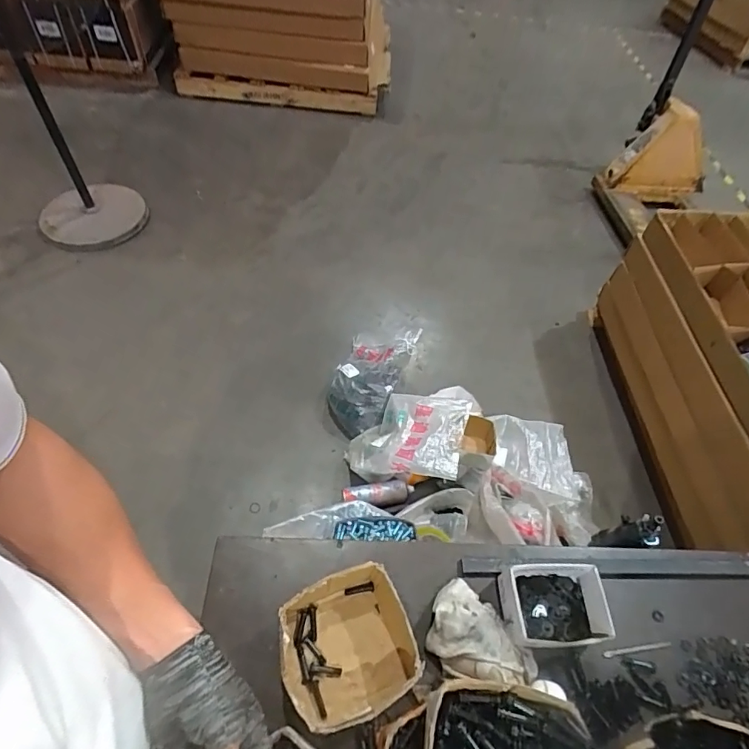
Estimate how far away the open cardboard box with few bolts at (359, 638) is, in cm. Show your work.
Endpoints: (323, 578), (372, 720)
Actual size ≈ 17.9 cm
Apparent size = sqrt((372 - 323)^2 + (720 - 578)^2) = 150 px
Focal length ≈ 470 px
Depth = focal length * actual size / apparent size = 470 * 17.9 / 150 = 56.1 cm
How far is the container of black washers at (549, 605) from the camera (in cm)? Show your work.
Endpoints: (500, 605), (609, 606)
Actual size ≈ 13.9 cm
Apparent size = sqrt((609 - 500)^2 + (606 - 605)^2) = 109 px
Depth = focal length * actual size / apparent size = 470 * 13.9 / 109 = 59.9 cm
